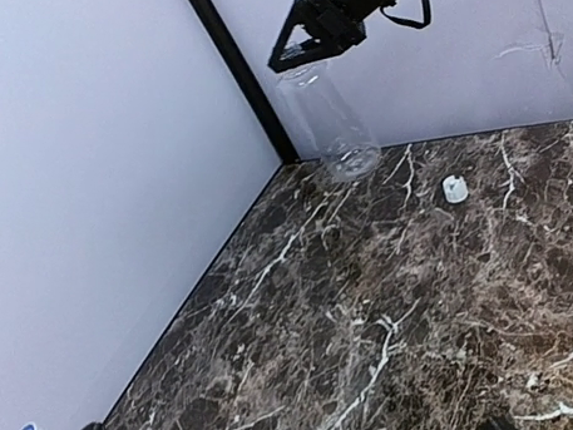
> dist the bottle near 327,124 to the spot at pixel 346,405?
61.1 centimetres.
> Range to the bottle near 327,124?
88.6 centimetres.
> Along the viewing direction, how far away is the spot at pixel 346,405?
41.4 centimetres.
> Quick sanity check: the spot at pixel 490,260 more than 100 centimetres out from the camera? Return a boolean.
False
> camera distance: the spot at pixel 85,379 less than the spot at pixel 362,113? Return a boolean.
True
> What depth would a depth sensor at the camera report for the spot at pixel 228,215?
84.4 centimetres.
> Could you figure out which of the spot at pixel 549,346 and the spot at pixel 408,226 is farther away?
The spot at pixel 408,226.
> Calculate the distance from the spot at pixel 490,260 to the spot at pixel 408,226.
14.6 centimetres.
